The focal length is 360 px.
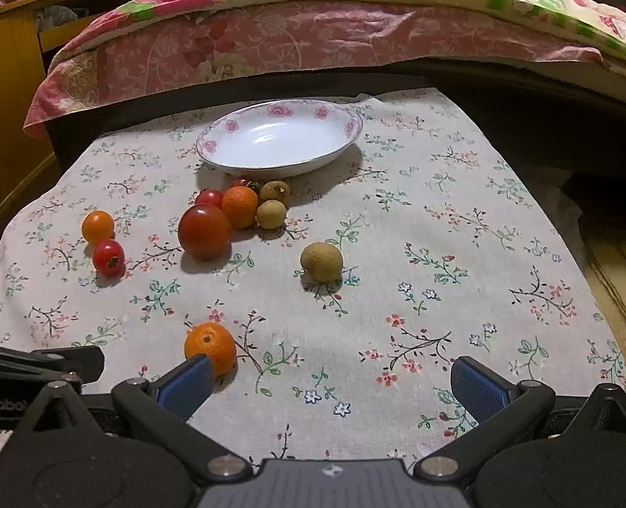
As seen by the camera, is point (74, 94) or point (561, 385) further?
point (74, 94)

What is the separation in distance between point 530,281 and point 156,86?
22.09 inches

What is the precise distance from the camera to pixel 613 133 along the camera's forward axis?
20.59 inches

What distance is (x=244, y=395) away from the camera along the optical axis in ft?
0.649

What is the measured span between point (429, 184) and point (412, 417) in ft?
0.767

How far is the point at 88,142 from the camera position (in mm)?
534

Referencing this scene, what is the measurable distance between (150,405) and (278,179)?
28.9cm

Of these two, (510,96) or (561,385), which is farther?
(510,96)

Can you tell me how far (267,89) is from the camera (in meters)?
0.511

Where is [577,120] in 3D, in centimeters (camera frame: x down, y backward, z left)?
(-26.3, -51.7, -49.3)

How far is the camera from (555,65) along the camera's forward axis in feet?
1.458

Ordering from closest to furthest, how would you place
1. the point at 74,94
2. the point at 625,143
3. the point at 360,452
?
the point at 360,452 → the point at 74,94 → the point at 625,143

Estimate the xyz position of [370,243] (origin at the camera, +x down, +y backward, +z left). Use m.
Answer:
(-0.009, -0.284, -0.045)

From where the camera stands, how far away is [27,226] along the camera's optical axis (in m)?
0.343

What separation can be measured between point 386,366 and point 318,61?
446 millimetres

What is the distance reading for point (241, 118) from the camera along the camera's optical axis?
0.434 meters

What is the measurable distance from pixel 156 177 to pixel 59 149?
33.9cm

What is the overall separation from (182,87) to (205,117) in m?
0.067

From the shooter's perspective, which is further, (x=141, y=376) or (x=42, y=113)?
(x=42, y=113)

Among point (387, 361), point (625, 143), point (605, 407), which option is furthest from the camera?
point (625, 143)

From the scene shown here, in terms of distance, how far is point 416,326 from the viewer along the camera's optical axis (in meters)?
0.223

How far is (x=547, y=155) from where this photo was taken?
569 mm

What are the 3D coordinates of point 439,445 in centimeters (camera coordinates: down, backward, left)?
(10.2, -16.5, -6.7)
